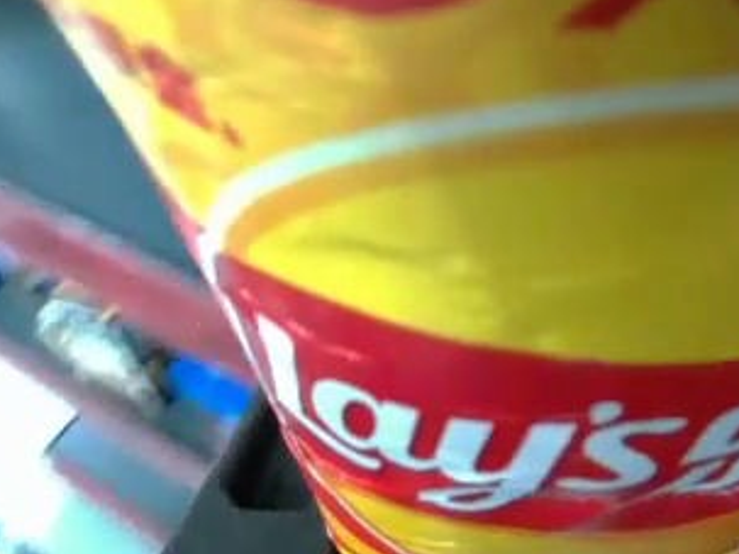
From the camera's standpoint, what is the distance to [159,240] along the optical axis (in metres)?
0.43

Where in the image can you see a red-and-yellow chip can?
(640, 220)

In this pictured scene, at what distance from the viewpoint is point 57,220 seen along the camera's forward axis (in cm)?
45.9

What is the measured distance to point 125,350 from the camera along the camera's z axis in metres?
0.81

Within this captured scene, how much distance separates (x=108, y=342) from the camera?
2.687ft

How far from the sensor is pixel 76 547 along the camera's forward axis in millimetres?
1418

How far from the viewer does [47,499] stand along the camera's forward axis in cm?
148.3

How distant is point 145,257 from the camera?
16.90 inches

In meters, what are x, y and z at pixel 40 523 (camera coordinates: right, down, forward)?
(-0.562, 0.428, 1.461)

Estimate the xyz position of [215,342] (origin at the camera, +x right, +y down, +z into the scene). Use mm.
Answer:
(-76, 34, 420)

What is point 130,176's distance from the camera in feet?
1.56
